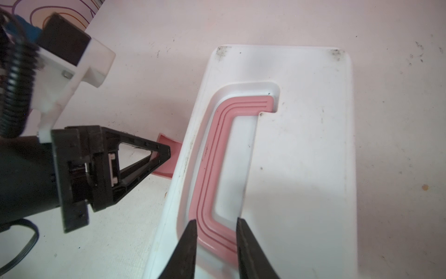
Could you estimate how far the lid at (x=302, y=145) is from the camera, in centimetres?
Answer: 12.6
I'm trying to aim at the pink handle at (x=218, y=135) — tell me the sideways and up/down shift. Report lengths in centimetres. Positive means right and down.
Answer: (0.6, -2.2)
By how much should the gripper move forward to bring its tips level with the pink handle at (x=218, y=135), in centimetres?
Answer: 7.6
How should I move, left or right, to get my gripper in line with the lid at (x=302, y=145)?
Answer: right
